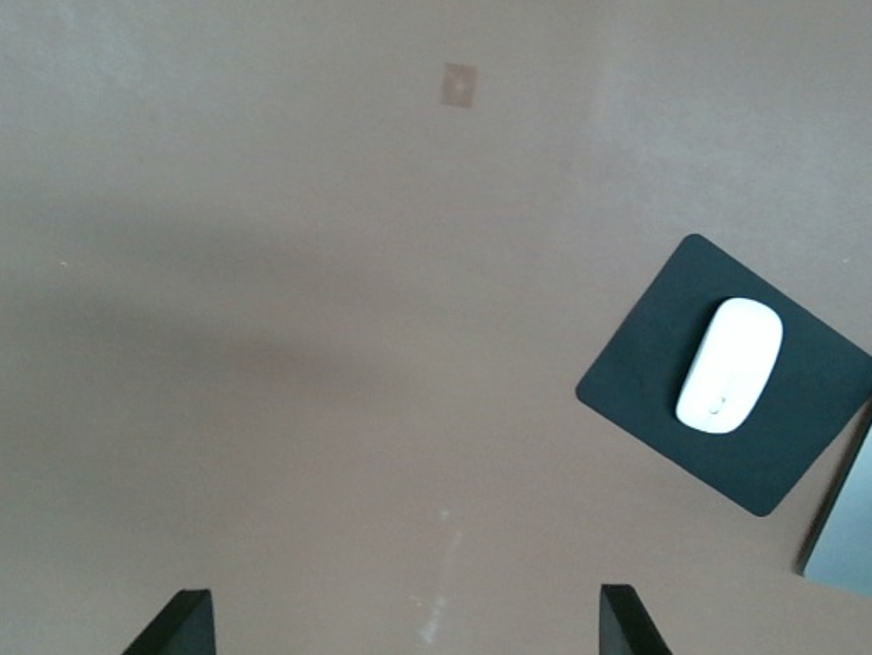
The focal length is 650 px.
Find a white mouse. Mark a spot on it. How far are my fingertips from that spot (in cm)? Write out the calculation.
Where the fingertips would meet: at (410, 599), depth ≈ 16.4 cm
White mouse: at (733, 366), depth ≈ 51.7 cm
Forward = object depth - fingertip depth = 51.7 - 16.4 = 35.3 cm
Right of the fingertips ≈ 23.4 cm
Down from the fingertips ≈ -5.1 cm
Total distance = sqrt(forward^2 + right^2 + down^2) = sqrt(35.3^2 + 23.4^2 + (-5.1)^2) = 42.7 cm
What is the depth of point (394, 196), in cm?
50.8
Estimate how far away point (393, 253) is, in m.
0.52
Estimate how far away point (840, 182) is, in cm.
49.8
